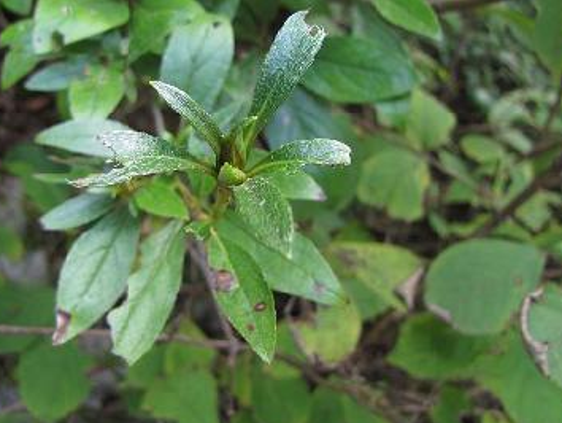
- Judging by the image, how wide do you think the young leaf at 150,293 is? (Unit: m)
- About 0.017 m
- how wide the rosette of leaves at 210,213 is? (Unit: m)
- About 0.098 m
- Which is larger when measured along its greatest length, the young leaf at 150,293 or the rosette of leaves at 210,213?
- The rosette of leaves
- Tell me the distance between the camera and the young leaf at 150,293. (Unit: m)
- About 0.371 m
